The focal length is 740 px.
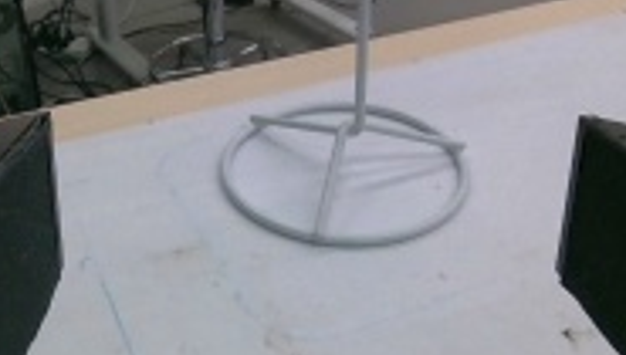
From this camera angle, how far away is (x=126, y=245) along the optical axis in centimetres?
36.3

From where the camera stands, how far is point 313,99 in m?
0.488

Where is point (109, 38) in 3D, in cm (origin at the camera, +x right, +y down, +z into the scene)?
(-53.6, -36.6, 187.7)

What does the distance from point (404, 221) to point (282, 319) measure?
0.302 ft

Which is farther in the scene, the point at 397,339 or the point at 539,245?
the point at 539,245

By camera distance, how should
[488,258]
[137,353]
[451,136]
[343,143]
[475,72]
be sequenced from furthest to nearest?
[475,72] → [451,136] → [343,143] → [488,258] → [137,353]

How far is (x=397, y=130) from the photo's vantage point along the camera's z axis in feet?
1.499

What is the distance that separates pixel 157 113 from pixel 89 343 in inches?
7.99

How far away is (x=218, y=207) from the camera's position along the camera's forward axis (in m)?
0.389

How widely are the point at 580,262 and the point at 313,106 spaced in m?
0.374

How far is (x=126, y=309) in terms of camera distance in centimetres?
32.7

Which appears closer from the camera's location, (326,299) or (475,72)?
(326,299)

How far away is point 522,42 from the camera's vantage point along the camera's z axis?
1.860 ft

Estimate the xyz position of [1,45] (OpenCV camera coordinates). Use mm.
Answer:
(-709, -300, 1596)

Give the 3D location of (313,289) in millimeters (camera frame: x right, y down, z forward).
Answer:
(-1, 50, 342)

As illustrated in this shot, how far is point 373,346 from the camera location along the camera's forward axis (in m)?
0.314

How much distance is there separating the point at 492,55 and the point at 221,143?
22.5 cm

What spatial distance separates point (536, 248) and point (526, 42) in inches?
9.72

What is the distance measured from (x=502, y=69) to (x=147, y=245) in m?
0.292

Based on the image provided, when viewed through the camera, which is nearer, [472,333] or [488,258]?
[472,333]

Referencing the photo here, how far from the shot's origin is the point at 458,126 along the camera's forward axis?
1.519ft

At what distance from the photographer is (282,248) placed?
1.197 ft

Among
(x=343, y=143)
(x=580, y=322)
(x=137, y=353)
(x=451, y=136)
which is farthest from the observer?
(x=451, y=136)
